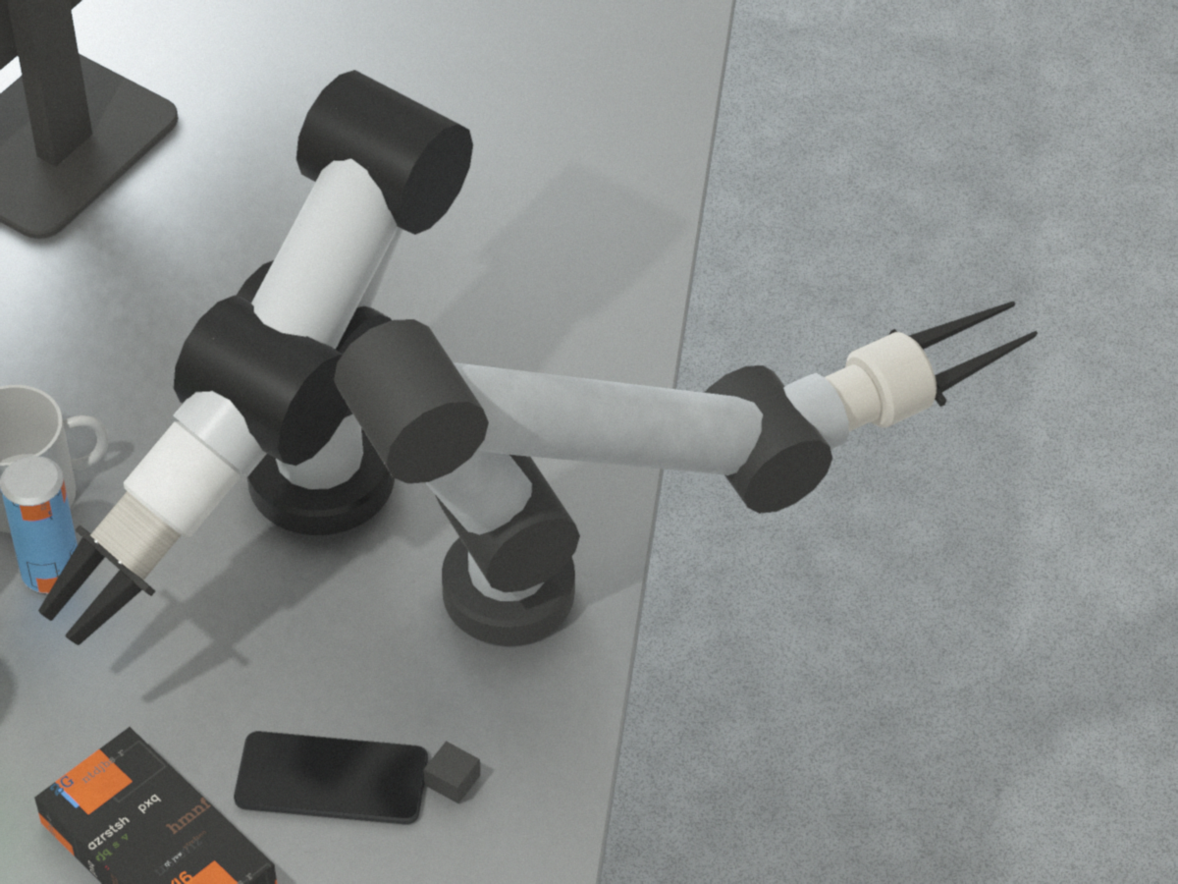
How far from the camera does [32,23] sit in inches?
108.11

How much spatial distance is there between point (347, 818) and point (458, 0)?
0.998 meters

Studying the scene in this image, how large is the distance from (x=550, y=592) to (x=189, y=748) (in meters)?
0.335

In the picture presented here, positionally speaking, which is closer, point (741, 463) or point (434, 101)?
point (741, 463)

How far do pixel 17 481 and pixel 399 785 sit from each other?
0.413 meters

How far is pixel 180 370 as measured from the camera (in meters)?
2.379

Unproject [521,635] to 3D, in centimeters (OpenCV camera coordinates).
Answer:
(-5.8, 16.6, 253.2)

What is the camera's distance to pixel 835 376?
2.592m

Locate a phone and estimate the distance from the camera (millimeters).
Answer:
(331, 777), 2449 millimeters

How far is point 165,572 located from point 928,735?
1.175m

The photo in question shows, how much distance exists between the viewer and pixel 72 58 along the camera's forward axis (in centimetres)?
282.7

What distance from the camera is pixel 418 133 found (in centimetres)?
241.2

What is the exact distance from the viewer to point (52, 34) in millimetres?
2782

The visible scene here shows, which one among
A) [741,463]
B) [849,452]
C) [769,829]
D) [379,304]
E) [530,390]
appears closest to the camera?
[530,390]

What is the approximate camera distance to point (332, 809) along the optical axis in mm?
2429

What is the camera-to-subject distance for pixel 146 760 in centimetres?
241.8

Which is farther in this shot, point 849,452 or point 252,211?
point 849,452

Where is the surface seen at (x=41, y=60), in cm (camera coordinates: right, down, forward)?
(-51.9, -36.2, 278.6)
